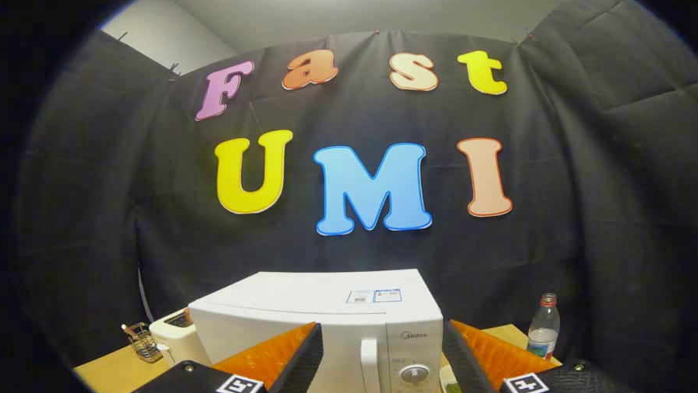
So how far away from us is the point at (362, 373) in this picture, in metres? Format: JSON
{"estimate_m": 0.237}

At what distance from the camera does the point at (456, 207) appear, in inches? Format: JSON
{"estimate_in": 27.9}

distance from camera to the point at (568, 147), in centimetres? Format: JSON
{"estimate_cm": 55.5}

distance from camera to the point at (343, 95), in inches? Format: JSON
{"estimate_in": 32.9}

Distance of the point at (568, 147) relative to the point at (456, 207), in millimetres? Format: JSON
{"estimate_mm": 440}

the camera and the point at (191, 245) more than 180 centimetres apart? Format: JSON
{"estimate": false}

